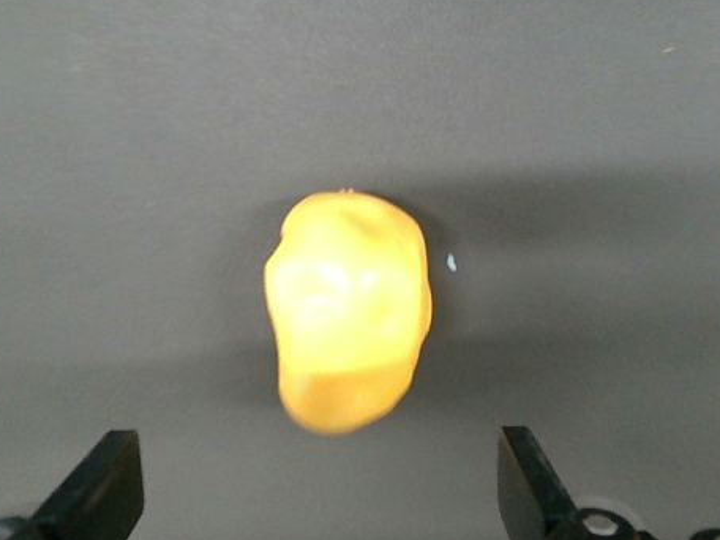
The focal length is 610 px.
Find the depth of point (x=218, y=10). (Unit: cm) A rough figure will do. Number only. 23
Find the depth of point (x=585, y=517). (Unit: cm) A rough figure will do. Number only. 11
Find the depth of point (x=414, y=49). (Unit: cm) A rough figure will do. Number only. 23
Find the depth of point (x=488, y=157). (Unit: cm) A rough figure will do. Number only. 24
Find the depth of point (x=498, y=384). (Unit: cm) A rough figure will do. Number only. 27
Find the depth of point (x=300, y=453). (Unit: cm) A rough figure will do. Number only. 28
